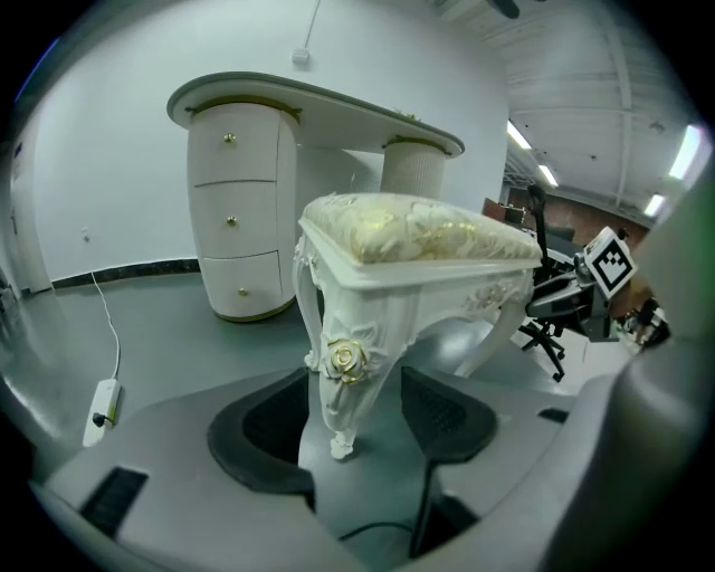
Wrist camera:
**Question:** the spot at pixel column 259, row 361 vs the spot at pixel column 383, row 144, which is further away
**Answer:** the spot at pixel column 383, row 144

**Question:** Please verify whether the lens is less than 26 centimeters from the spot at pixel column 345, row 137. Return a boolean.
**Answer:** false

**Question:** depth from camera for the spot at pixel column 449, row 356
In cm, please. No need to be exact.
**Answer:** ~58 centimeters

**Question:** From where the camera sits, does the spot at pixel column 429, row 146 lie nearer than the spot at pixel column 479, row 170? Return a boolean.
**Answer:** true

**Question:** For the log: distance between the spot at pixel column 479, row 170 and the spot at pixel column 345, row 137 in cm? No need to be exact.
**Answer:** ~121 centimeters

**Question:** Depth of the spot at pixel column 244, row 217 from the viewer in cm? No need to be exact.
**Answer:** ~36 centimeters

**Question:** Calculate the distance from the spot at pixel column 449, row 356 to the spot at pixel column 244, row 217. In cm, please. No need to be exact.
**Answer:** ~82 centimeters

